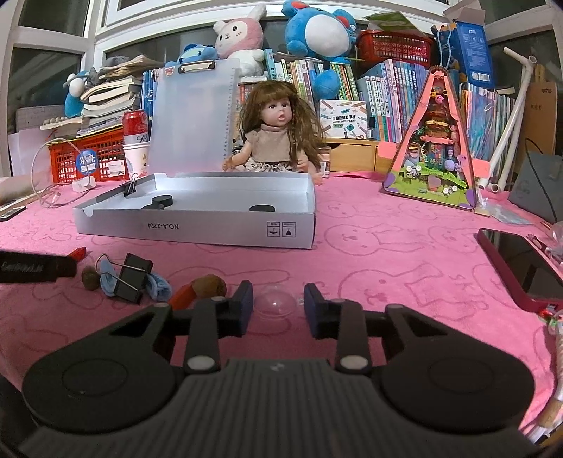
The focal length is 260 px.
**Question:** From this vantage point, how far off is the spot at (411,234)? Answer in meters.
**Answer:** 0.286 meters

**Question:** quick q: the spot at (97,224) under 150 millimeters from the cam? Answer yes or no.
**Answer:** No

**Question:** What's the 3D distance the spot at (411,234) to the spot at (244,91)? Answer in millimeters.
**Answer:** 522 millimeters

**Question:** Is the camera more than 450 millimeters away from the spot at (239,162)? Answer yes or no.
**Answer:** Yes

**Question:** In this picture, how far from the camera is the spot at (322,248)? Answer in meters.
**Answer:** 0.255 meters

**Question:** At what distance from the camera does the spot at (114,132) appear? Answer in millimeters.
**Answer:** 582 millimeters

